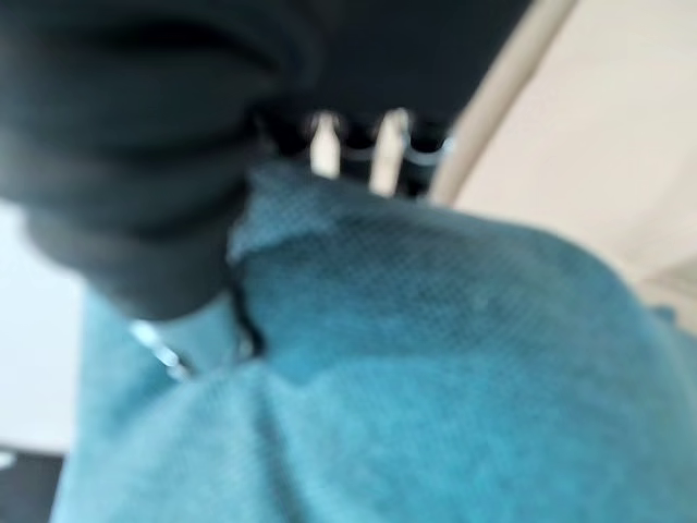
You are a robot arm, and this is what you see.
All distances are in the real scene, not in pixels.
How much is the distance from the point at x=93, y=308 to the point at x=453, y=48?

Approximately 11.9 cm

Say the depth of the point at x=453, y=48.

Approximately 6.4 cm

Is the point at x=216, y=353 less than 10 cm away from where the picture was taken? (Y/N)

Y

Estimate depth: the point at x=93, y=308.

Approximately 10.8 cm

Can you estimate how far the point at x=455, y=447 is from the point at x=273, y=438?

Approximately 4.7 cm

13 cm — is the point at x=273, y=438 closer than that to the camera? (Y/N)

Y

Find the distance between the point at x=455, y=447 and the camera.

Approximately 8.7 cm

